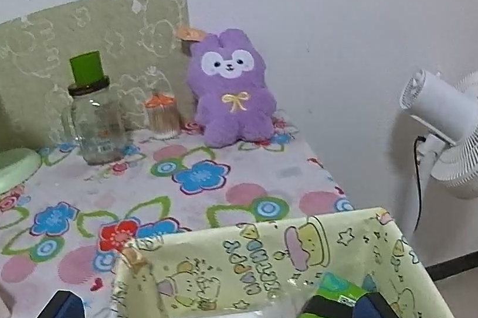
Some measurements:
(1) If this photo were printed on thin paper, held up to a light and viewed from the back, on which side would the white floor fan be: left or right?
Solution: left
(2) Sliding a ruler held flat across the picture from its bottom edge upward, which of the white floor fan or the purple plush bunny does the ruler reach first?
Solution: the white floor fan
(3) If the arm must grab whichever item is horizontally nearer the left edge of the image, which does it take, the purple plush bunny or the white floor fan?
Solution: the purple plush bunny
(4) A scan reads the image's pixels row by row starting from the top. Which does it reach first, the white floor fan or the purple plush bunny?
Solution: the purple plush bunny
